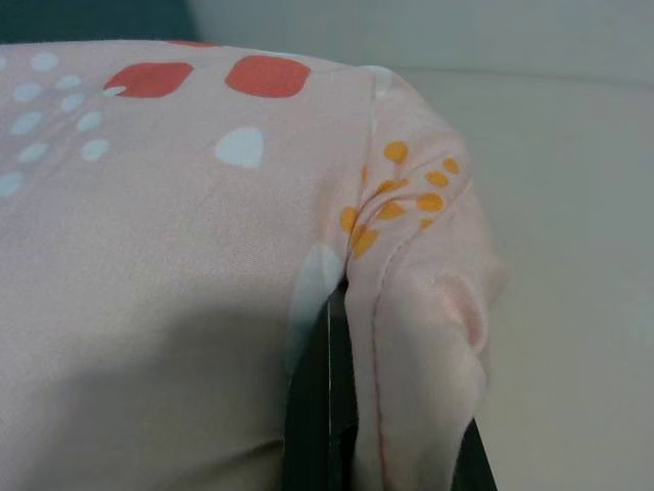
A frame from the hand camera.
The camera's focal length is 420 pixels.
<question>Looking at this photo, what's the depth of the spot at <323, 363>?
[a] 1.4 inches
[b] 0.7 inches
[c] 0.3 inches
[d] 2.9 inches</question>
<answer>[d]</answer>
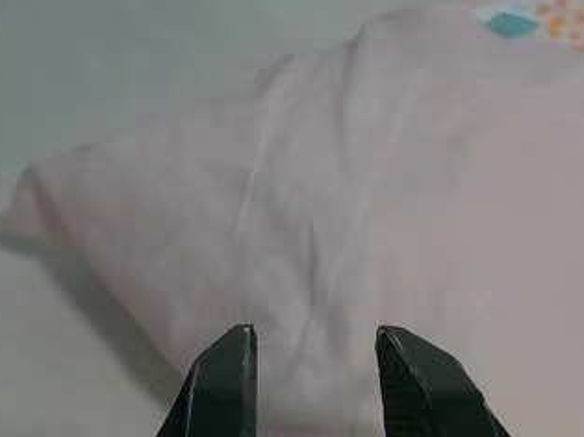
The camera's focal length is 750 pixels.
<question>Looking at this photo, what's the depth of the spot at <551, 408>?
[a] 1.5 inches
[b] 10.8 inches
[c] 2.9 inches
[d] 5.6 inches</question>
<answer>[b]</answer>
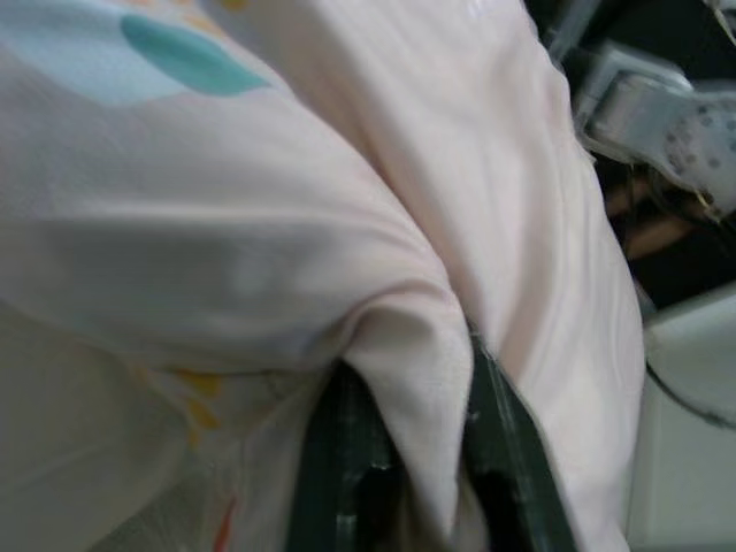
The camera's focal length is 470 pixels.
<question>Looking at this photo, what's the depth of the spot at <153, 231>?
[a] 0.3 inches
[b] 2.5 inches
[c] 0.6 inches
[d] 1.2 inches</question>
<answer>[b]</answer>
